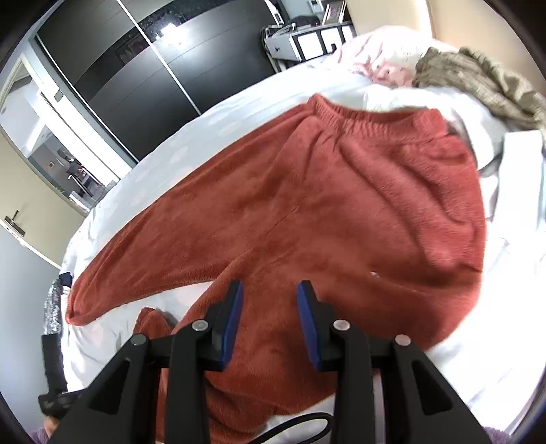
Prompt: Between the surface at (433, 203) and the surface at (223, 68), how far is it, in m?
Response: 1.883 m.

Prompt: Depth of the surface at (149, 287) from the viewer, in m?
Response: 0.294 m.

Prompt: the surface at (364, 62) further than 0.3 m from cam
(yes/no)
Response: Yes.

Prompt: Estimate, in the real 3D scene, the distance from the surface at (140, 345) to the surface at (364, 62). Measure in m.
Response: 0.759 m.

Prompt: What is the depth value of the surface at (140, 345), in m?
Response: 0.061 m.

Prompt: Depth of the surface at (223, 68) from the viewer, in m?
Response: 1.371 m.

